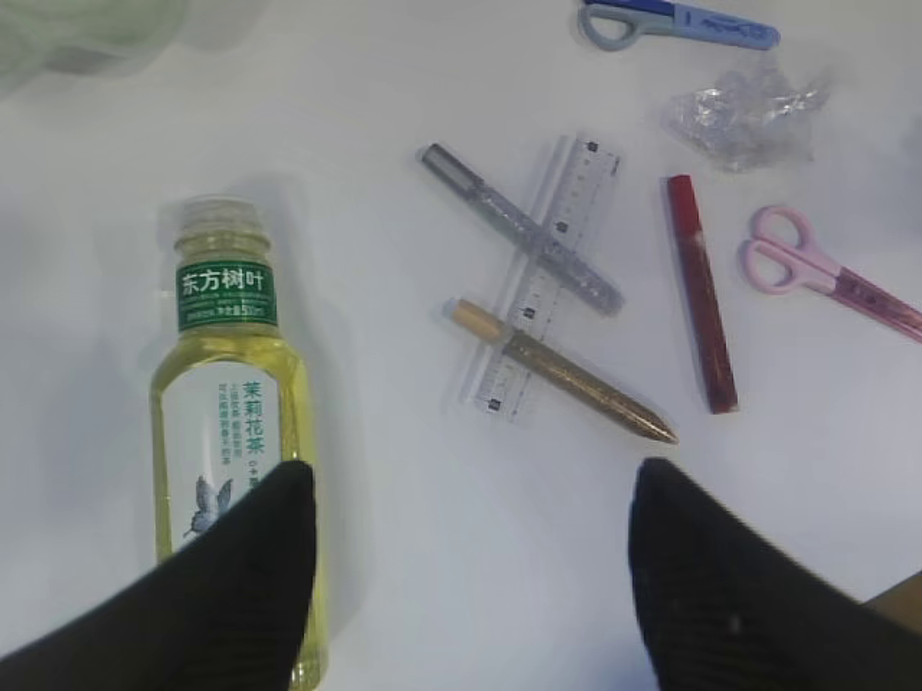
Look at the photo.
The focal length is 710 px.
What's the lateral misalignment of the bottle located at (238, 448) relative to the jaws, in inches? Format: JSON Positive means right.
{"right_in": -3.5}

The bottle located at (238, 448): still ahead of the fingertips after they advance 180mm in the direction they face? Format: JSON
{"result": false}

